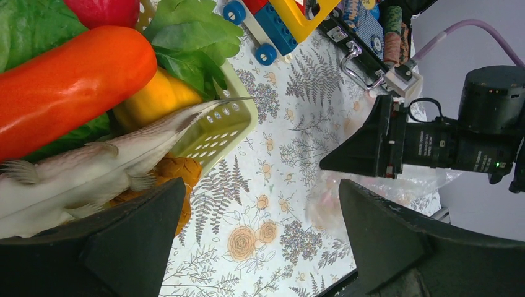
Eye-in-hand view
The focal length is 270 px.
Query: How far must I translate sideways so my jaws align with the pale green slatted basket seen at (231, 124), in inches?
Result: That's 1.2 in left.
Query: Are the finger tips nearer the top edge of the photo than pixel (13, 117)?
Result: No.
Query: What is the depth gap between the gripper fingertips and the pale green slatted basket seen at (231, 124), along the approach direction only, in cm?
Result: 10.9 cm ahead.
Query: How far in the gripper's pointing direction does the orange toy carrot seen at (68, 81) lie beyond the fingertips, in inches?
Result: The orange toy carrot seen at (68, 81): 1.5 in.
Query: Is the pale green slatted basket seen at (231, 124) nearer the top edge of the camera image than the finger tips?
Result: Yes.
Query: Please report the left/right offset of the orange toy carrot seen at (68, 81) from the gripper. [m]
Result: 0.103 m left, approximately.
